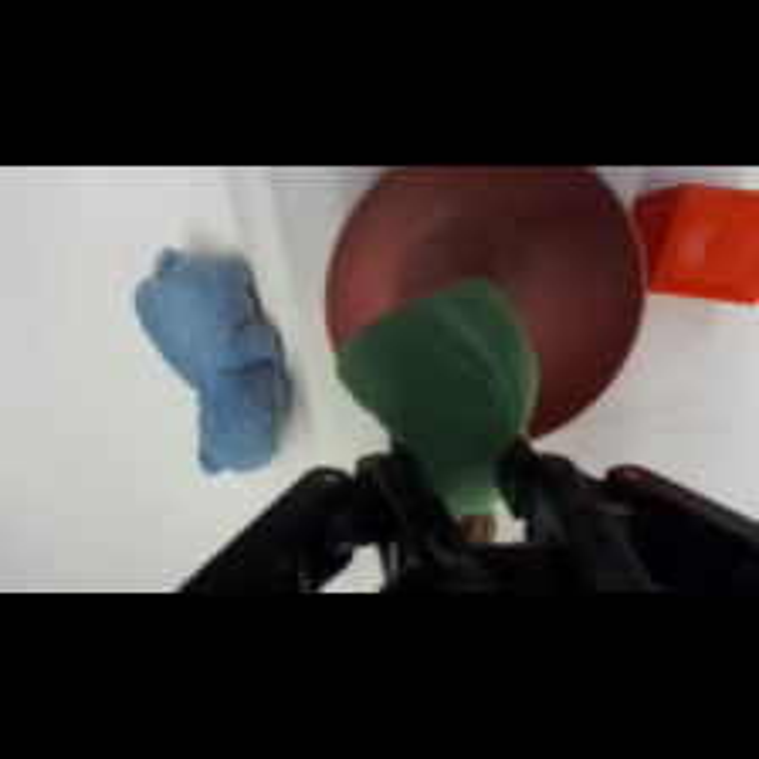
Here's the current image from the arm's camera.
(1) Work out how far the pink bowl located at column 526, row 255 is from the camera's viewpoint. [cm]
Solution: 27.1
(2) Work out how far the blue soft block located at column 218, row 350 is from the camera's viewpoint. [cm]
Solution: 27.3
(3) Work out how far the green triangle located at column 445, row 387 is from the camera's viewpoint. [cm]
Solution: 14.1
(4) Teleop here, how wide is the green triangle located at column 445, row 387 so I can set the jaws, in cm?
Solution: 6.0
